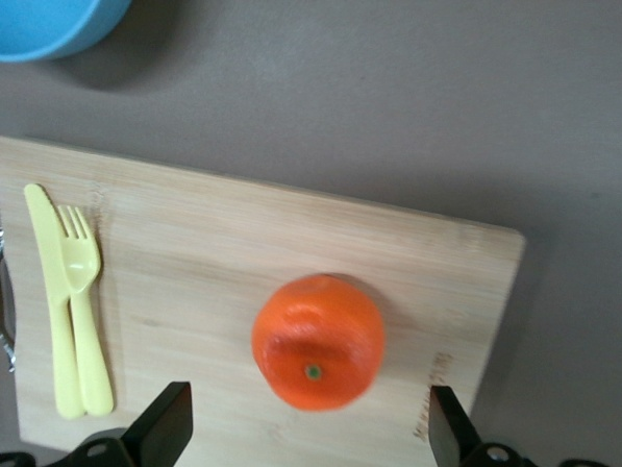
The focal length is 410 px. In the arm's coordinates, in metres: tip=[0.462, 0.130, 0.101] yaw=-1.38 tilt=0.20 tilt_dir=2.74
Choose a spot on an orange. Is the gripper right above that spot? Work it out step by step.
Orange: at (318, 330)
Spot straight below the gripper: (326, 353)
Offset right in the image ≈ -0.004 m
Offset up in the image ≈ 0.012 m
Image right, in the arm's axes = (cos(yaw), sin(yaw)) = (cos(-1.38), sin(-1.38)) = (0.190, -0.982)
Image up, in the arm's axes = (-sin(yaw), cos(yaw)) = (0.982, 0.190)
Move = offset right × image right + offset up × image up = -0.004 × (0.190, -0.982) + 0.012 × (0.982, 0.190) = (0.011, 0.006) m
Target = tip + move = (0.462, 0.130) + (0.011, 0.006) = (0.473, 0.136) m
Length of the move = √(0.011² + 0.006²) = 0.013 m
Lined up (within 0.02 m)? 0.013 < 0.02, so yes
